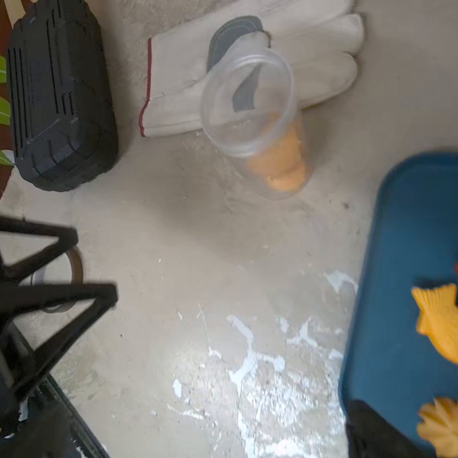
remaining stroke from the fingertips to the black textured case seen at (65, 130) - 30.9 centimeters.
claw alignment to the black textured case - Left by 17.1 centimeters, up by 5.8 centimeters.
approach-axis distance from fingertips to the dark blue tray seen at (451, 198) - 16.1 centimeters.
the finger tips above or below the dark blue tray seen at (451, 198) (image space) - Below.
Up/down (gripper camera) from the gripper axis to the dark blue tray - Up.
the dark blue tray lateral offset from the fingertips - Right by 19.4 centimeters.
